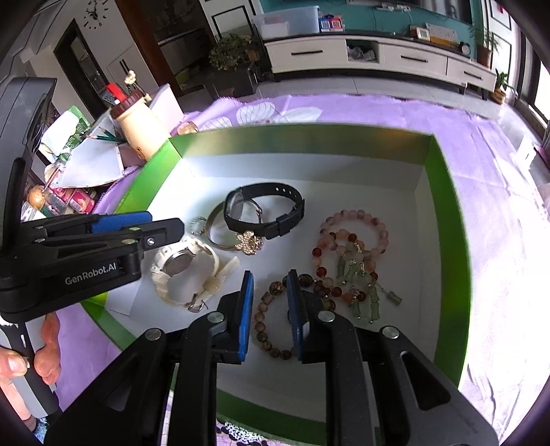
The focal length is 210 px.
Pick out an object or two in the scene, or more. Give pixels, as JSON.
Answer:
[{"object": "pink bead bracelets", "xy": [354, 226]}, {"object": "brown bead bracelet", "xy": [262, 329]}]

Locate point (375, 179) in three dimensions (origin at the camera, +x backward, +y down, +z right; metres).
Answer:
(-0.184, -0.042, 0.099)

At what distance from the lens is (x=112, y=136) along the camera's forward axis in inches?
11.30

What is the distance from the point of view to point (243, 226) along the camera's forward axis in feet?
0.581

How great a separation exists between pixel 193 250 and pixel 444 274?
0.654ft

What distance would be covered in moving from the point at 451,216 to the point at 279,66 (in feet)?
5.661

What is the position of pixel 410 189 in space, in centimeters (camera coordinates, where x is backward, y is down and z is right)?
(-17.5, -3.3, 13.7)

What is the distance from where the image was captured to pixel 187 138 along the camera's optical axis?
0.207 metres

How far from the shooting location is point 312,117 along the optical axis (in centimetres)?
28.5

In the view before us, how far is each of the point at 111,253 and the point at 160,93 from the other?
1.384 feet

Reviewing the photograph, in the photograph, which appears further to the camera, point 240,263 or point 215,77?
point 215,77

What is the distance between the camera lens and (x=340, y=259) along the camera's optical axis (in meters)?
0.158

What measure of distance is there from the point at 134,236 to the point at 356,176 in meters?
0.189

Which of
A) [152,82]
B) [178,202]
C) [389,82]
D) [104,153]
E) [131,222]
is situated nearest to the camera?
[131,222]

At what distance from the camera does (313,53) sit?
45.80 inches

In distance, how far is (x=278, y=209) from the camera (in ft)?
0.679

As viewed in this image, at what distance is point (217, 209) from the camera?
0.727ft

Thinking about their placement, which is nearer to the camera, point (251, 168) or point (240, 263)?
point (240, 263)
